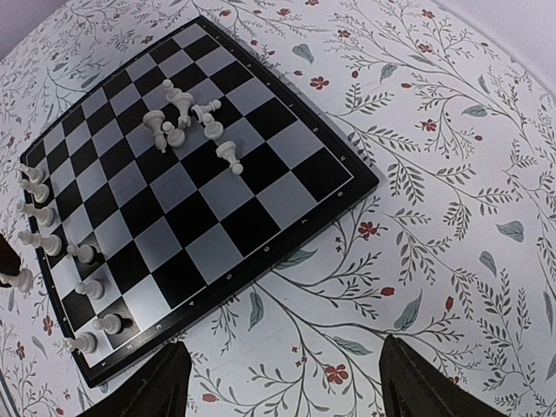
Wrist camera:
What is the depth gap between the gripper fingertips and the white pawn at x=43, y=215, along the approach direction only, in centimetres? Estimated 13.1 cm.
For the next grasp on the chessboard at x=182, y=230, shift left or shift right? Left, as far as I can tell.
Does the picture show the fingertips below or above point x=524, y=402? The fingertips appear above point x=524, y=402 in the picture.
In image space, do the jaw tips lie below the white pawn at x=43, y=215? Yes.
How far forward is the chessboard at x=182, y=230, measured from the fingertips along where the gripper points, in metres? 0.119 m from the fingertips.
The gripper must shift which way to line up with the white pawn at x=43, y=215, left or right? Left for the white pawn at x=43, y=215.
